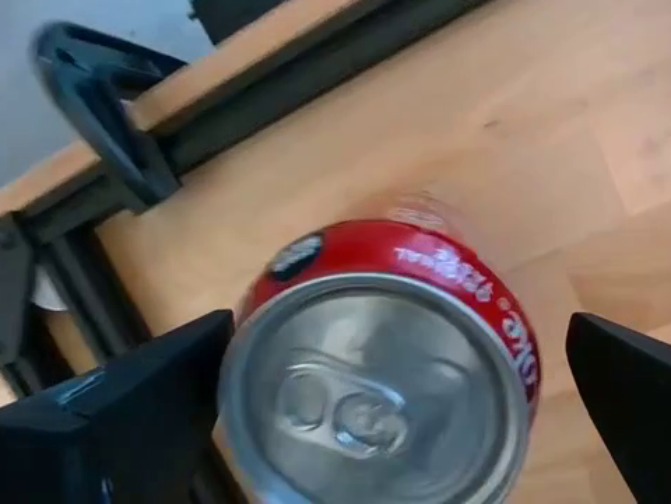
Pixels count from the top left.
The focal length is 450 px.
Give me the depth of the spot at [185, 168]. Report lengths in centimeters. 19.8
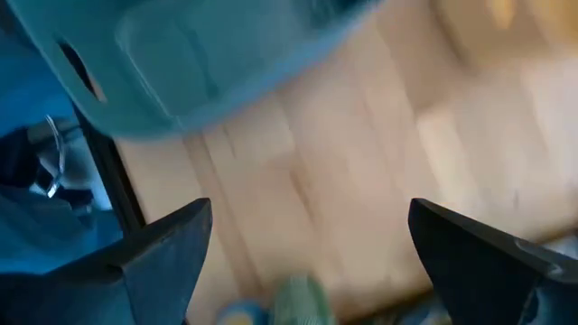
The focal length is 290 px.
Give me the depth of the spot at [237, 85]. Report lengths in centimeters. 33.2
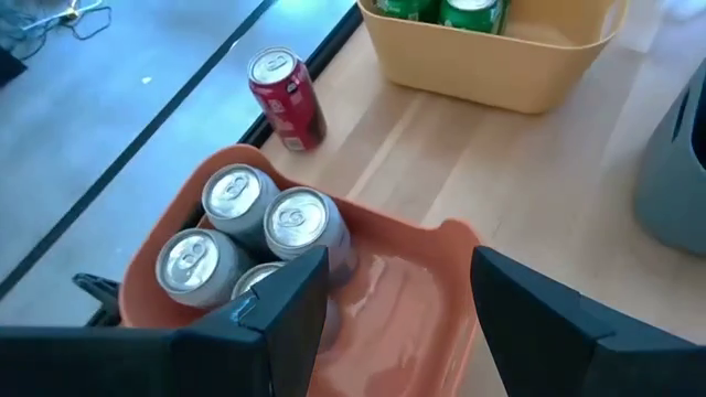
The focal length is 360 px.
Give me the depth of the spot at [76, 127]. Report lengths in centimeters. 179.8
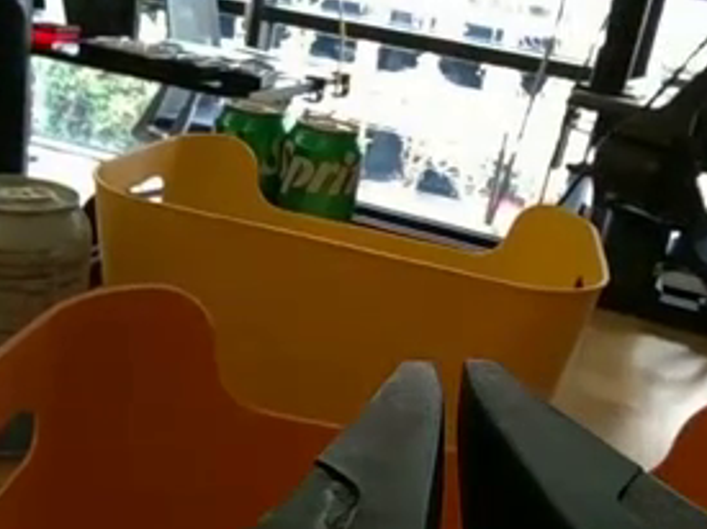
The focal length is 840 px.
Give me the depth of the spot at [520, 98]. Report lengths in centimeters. 334.6
